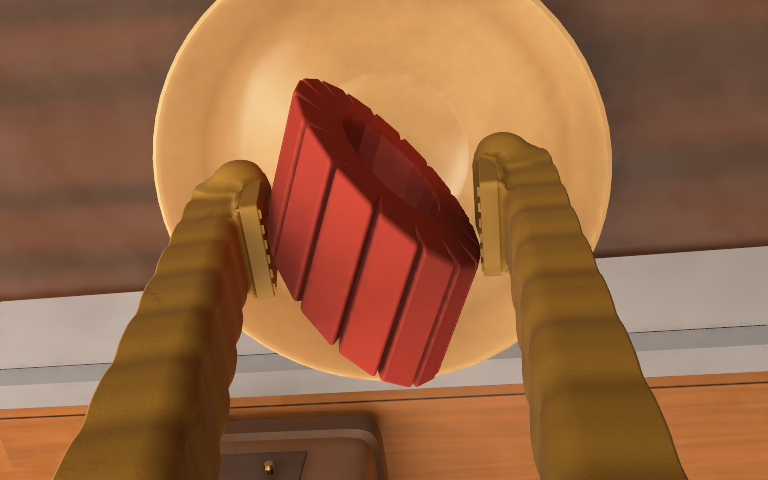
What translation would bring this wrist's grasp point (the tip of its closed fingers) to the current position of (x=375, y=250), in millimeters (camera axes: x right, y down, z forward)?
(1, 16, -65)

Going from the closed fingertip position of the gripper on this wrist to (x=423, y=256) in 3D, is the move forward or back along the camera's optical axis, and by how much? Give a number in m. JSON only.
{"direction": "back", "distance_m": 0.063}

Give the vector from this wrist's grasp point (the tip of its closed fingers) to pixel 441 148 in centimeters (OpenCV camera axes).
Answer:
(3.1, -3.1, 7.3)

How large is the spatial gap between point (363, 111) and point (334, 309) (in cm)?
9.7

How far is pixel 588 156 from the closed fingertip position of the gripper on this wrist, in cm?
9.4

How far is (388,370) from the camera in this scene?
186 mm

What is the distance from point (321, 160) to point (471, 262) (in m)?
0.057

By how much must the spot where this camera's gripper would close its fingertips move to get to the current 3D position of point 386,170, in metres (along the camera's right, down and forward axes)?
(0.004, -0.014, 0.013)

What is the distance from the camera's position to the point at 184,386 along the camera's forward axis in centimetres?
11.6

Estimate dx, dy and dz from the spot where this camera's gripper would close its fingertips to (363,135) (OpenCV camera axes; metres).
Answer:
(-0.004, -0.025, 0.002)

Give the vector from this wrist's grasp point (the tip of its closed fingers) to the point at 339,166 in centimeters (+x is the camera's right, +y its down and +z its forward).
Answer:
(-0.8, -0.7, -6.1)

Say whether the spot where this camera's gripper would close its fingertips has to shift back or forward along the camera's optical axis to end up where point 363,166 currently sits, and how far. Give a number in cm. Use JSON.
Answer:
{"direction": "back", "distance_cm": 4.8}

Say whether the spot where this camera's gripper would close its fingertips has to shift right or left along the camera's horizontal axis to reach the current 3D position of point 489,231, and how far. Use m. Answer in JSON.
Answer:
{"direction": "right", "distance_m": 0.036}

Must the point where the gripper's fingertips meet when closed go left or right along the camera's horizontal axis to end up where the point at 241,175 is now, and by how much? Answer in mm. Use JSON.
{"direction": "left", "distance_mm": 45}

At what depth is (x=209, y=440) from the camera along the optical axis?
0.122 m

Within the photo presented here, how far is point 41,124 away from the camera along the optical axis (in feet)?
1.069

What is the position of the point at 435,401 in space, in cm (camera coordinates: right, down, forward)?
(10.5, 33.0, 130.5)

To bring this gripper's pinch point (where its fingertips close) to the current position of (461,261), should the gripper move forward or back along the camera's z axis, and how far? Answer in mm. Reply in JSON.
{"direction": "back", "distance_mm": 48}

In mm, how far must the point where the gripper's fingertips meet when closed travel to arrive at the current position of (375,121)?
36

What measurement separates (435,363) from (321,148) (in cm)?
8.0
